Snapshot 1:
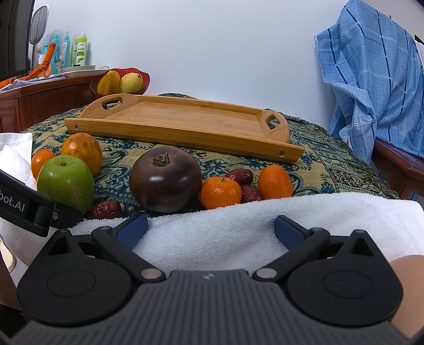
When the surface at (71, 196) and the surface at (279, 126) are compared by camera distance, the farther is the surface at (279, 126).
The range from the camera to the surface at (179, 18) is 65.4 cm.
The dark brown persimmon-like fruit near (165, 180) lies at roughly 15.1 cm from the camera.
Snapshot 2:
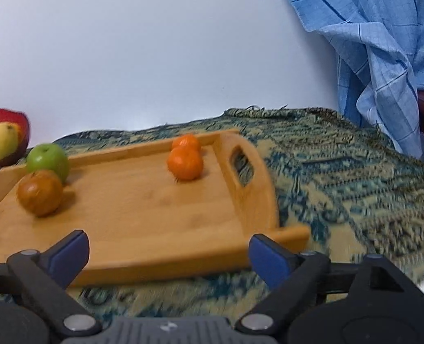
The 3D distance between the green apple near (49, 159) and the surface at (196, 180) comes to 18.6 cm.
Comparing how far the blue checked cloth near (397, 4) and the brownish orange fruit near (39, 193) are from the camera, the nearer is the brownish orange fruit.
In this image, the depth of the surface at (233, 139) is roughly 37.3 cm.
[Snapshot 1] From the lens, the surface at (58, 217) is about 9.8 cm away.
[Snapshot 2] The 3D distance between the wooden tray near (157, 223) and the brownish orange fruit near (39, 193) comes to 13.4 cm.
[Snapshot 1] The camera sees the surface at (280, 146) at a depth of 24.8 cm.
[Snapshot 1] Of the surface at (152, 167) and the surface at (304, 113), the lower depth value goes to the surface at (152, 167).
